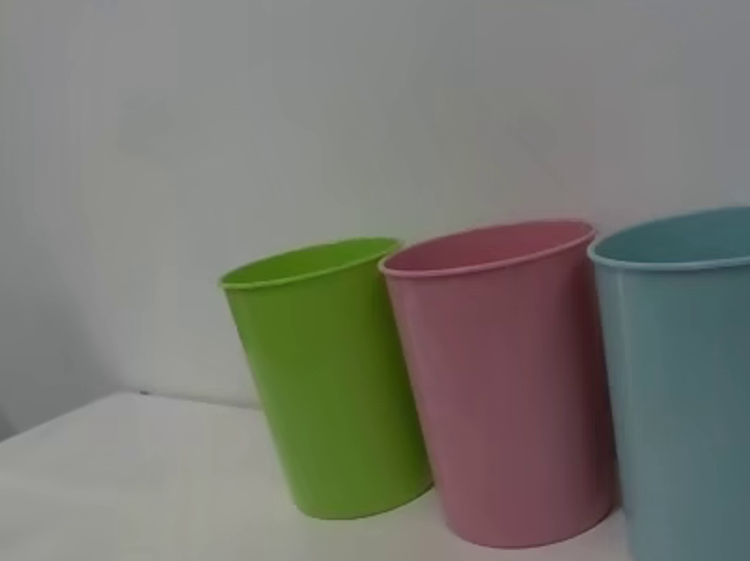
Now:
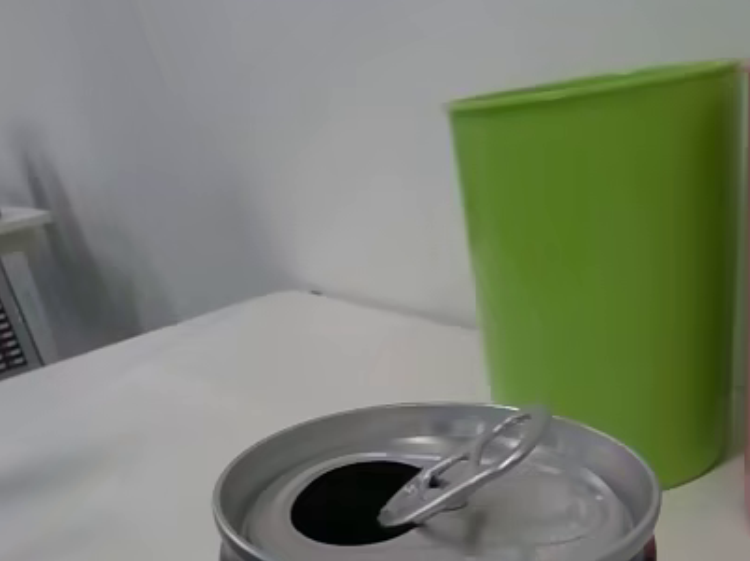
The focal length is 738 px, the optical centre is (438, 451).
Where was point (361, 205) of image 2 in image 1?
[173, 322]
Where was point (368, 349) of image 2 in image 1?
[192, 436]
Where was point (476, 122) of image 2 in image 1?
[240, 295]
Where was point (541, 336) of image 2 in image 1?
[300, 420]
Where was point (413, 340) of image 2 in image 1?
[227, 424]
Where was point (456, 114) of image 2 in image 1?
[227, 289]
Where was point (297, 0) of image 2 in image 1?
[103, 169]
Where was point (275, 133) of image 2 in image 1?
[93, 265]
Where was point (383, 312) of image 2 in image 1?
[202, 403]
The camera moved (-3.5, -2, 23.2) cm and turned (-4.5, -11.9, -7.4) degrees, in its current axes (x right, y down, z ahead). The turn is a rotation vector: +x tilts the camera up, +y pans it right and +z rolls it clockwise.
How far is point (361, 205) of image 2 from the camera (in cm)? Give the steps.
Same point in image 1: (173, 322)
Lens distortion: small
Corrected for the turn = (173, 322) rotated by (4.5, 11.9, 7.4) degrees = (354, 246)
Parallax in y = 246 - 205 = 41 px
Pixels from centre = 246 - 451 = -205 px
Depth = (focal length * move down - pixels from centre * move ahead) / parallax = (738 * (-2) - (-205) * 23.2) / 41 = (-1476 - (-4756)) / 41 = 3280 / 41 = 80.0 cm
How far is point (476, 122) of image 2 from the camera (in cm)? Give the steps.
Same point in image 1: (240, 295)
Lens distortion: small
Corrected for the turn = (240, 295) rotated by (4.5, 11.9, 7.4) degrees = (420, 225)
Parallax in y = 225 - 122 = 103 px
Pixels from centre = 225 - 451 = -226 px
Depth = (focal length * move down - pixels from centre * move ahead) / parallax = (738 * (-2) - (-226) * 23.2) / 103 = (-1476 - (-5243.2)) / 103 = 3767.2 / 103 = 36.6 cm
